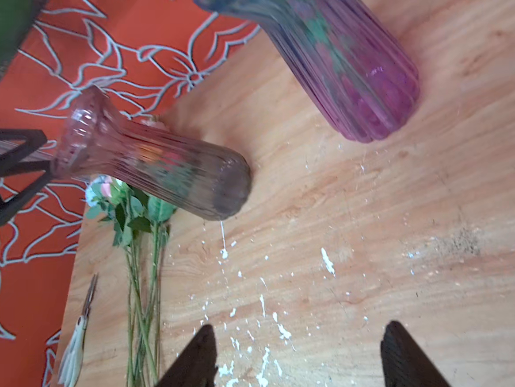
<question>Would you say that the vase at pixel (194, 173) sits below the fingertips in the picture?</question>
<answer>No.</answer>
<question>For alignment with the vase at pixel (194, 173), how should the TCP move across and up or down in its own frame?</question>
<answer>Move 13.1 cm left and 8.9 cm down.</answer>
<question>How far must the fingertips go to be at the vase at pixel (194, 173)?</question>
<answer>The gap is 31.7 cm.</answer>
